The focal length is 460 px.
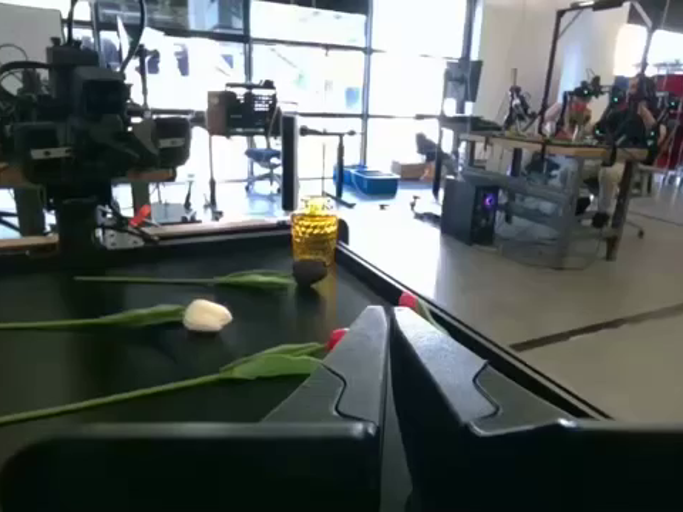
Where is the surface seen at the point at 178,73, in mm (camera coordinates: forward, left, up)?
(4091, 1436, 1615)

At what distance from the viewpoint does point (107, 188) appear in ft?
2.19

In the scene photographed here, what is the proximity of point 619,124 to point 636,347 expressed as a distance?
179.3 cm

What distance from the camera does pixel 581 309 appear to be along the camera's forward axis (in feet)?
8.42

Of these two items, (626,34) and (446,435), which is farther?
(626,34)

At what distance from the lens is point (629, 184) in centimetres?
322.3

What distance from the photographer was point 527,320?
2.42 metres

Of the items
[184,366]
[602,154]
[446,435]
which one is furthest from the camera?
[602,154]

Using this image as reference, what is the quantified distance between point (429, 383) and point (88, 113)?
56.9 centimetres

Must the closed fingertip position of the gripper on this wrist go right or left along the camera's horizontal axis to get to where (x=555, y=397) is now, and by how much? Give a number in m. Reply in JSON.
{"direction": "right", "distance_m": 0.170}

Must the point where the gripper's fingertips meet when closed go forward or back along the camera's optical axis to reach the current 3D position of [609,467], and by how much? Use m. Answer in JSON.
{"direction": "back", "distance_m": 0.075}

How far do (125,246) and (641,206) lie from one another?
5577mm

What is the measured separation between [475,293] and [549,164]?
4.325 feet

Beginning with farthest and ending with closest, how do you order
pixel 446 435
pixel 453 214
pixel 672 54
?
pixel 672 54
pixel 453 214
pixel 446 435

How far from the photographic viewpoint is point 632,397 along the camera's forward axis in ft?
5.90

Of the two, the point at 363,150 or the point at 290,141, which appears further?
the point at 363,150

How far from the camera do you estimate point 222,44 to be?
13.660ft

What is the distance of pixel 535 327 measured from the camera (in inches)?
92.57

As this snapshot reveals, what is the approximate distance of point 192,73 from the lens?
4.14m

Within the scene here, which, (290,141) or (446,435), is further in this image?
(290,141)

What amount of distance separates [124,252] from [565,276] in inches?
117.02

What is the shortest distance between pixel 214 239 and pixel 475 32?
173.47 inches

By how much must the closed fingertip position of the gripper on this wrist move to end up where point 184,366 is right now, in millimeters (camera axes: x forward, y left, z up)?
(325, 159, -85)

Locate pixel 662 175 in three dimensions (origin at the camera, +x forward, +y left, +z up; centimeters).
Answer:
(593.8, -423.6, 106.0)

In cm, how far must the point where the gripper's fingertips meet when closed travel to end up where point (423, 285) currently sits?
281.1

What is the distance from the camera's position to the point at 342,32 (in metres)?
4.54

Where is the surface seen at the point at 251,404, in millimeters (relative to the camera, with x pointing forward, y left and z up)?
(382, 74, -122)
